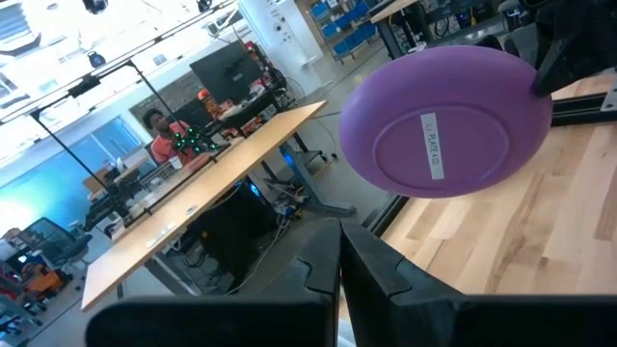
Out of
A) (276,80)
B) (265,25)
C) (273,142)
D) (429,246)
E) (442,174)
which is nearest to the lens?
(442,174)

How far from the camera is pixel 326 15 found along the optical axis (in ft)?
18.537

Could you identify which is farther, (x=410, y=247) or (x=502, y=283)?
(x=410, y=247)

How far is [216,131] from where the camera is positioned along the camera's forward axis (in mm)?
2960

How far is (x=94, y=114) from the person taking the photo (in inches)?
153.09

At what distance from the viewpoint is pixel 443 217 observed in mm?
577

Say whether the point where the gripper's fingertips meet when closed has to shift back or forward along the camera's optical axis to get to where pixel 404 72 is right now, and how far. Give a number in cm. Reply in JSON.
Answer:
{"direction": "forward", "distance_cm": 13.7}

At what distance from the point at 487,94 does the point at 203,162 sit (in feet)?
8.061

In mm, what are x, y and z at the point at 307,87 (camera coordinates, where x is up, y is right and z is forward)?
(1662, -80, 5827)

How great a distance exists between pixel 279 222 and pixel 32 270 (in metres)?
3.805

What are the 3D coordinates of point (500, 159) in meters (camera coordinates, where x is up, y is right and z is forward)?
(0.015, 0.173, 0.283)

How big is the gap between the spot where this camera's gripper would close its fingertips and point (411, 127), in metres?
0.189

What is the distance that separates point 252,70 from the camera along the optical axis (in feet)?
9.716

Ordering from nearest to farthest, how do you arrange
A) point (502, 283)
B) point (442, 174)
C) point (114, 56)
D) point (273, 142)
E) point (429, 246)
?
point (442, 174), point (502, 283), point (429, 246), point (273, 142), point (114, 56)

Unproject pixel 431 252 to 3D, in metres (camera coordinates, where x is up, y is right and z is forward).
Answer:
(-0.129, 0.204, 0.528)

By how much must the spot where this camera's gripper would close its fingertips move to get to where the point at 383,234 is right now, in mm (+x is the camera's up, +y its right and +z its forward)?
(-98, 134, 518)

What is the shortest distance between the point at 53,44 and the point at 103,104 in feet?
2.671

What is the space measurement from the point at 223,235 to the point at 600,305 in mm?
2457

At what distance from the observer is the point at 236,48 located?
2.881m

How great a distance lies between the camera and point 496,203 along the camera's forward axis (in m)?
0.534

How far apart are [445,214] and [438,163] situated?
316mm

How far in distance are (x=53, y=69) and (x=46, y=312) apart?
3055 millimetres

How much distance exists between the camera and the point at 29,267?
13.458ft

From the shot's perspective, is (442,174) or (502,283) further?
(502,283)

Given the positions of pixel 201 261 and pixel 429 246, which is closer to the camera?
pixel 429 246

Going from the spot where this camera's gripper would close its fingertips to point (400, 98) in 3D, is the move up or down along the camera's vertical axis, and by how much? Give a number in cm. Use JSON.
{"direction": "up", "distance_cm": 8.2}

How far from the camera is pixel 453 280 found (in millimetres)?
460
